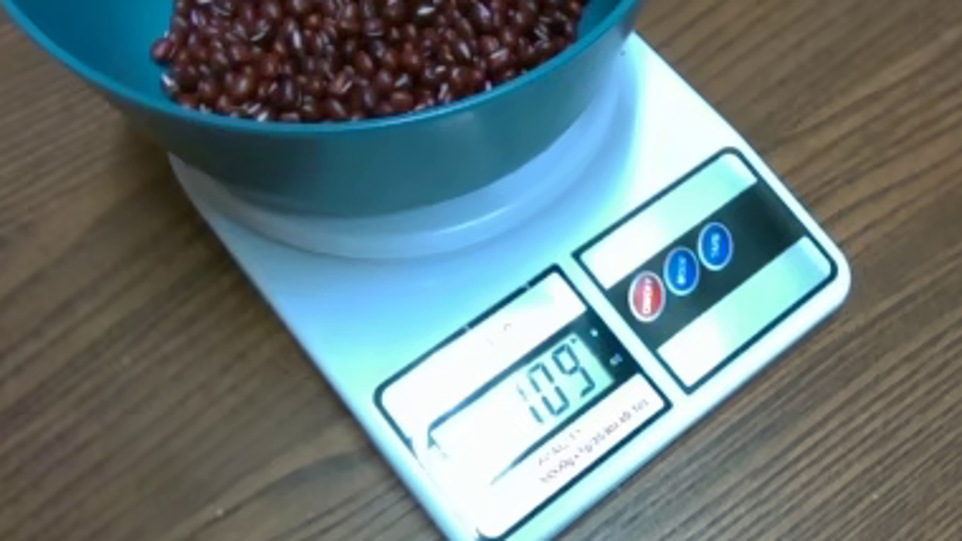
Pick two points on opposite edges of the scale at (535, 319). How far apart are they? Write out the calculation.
Real span ≈ 15.0 cm
Opposite edges: (328, 379), (697, 95)
Span in the image = √((697 - 328)² + (379 - 95)²) = 466 px
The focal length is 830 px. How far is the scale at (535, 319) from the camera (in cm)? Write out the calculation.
Depth = focal length × real span / span in the image = 830 × 15.0 / 466 = 26.7 cm
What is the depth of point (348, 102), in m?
0.23
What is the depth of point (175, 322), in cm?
25.6
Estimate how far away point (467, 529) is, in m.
0.22
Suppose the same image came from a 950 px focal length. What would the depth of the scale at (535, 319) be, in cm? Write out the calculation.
Depth = focal length × real span / span in the image = 950 × 15.0 / 466 = 30.6 cm
